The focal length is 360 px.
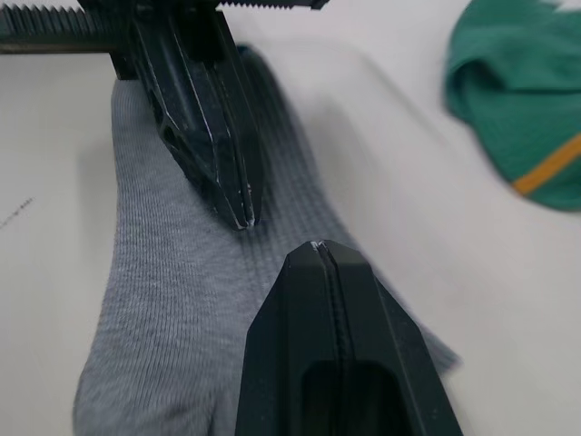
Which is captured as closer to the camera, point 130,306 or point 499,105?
point 130,306

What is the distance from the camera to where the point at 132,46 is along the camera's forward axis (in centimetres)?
11.8

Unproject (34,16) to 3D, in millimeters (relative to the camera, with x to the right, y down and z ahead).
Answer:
(-81, -63, 111)

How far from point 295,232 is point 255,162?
0.026m

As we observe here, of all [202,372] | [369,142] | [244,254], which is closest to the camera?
[202,372]

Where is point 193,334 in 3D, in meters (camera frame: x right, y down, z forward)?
(-0.025, 0.031, 0.091)

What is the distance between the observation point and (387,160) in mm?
167

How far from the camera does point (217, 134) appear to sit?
108 millimetres

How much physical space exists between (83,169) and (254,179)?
0.076 meters

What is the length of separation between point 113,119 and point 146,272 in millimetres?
85

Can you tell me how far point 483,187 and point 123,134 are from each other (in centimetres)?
16.2

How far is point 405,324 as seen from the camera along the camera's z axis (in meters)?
0.065

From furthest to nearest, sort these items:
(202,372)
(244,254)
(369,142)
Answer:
(369,142)
(244,254)
(202,372)

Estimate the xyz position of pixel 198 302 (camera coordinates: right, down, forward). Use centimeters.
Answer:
(-2.6, 2.4, 9.9)

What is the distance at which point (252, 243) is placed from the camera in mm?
117

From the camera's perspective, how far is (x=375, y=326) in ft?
0.203

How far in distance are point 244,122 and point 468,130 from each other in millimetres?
133

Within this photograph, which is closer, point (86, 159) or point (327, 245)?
point (327, 245)

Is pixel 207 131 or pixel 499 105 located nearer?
pixel 207 131

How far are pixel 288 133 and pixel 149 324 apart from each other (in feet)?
0.324

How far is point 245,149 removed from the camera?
0.364 ft

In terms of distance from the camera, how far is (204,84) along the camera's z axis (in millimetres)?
112

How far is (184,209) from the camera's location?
12.4 cm
